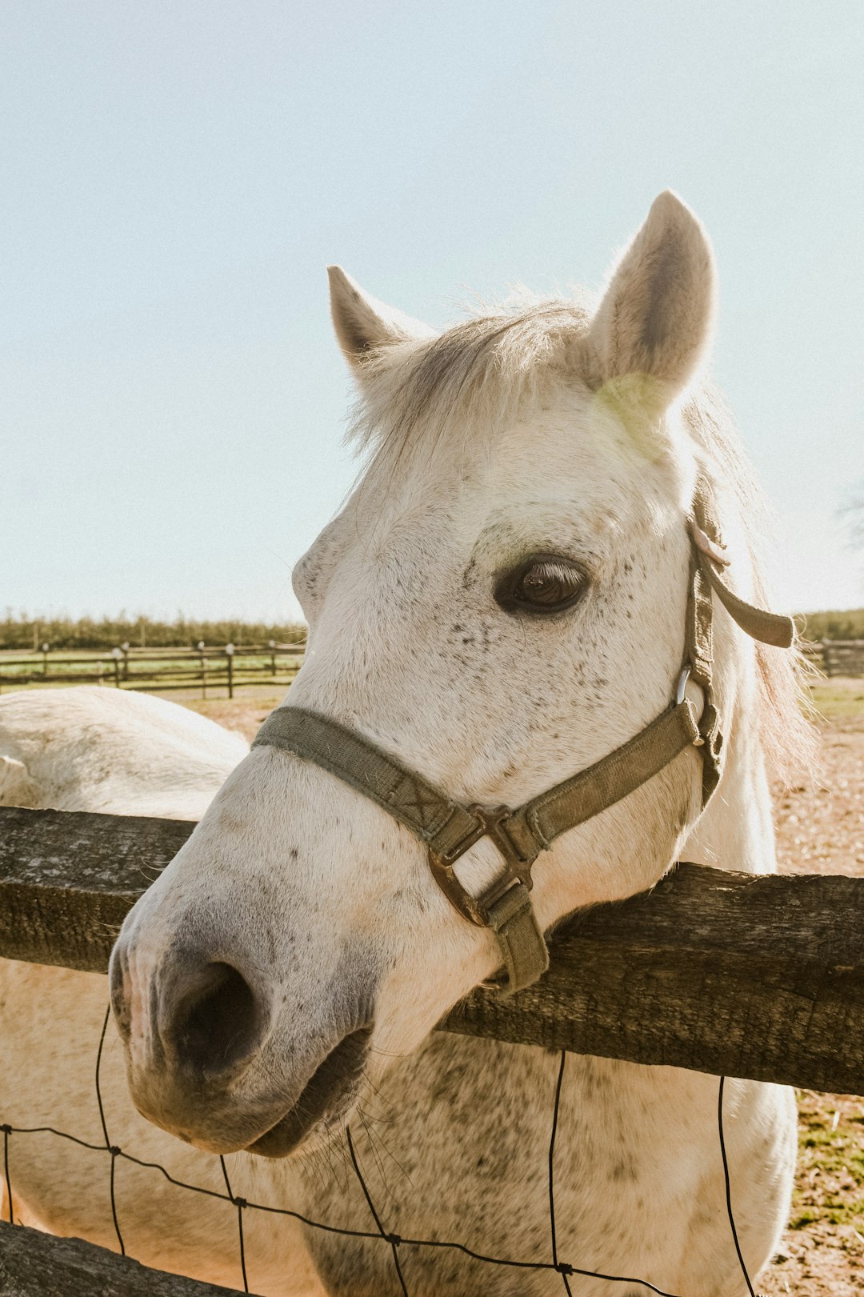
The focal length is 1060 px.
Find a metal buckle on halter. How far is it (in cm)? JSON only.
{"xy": [500, 885], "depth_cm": 54.4}
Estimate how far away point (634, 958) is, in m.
0.525
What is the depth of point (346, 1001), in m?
0.506
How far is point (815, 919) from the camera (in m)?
0.489
